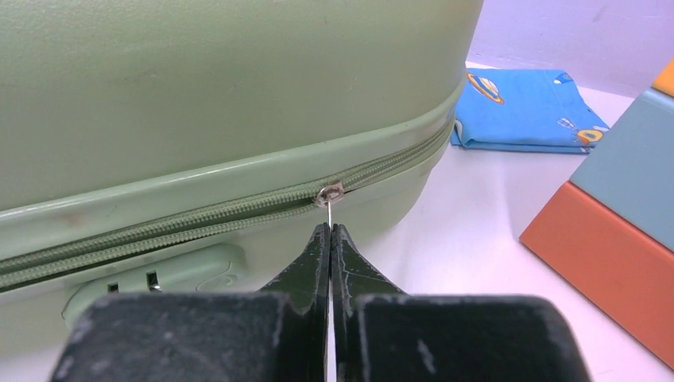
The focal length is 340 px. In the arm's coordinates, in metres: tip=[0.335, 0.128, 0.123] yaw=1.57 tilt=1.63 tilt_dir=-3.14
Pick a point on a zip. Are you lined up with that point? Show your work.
Zip: at (279, 204)
Spot straight below the gripper: (320, 329)
Error right in the image ≈ -0.023 m
Error up in the image ≈ 0.006 m
Image right, in the arm's axes = (cos(yaw), sin(yaw)) = (cos(1.57), sin(1.57)) = (0.001, 1.000)
Image up, in the arm's axes = (-sin(yaw), cos(yaw)) = (-1.000, 0.001)
Move = error right × image right + error up × image up = -0.023 × (0.001, 1.000) + 0.006 × (-1.000, 0.001) = (-0.006, -0.023) m
Target = tip + move = (0.335, 0.128) + (-0.006, -0.023) = (0.329, 0.105) m
Length of the move = √((-0.006)² + (-0.023)²) = 0.024 m
Lined up (within 0.02 m)? 0.024 ≥ 0.02, so no
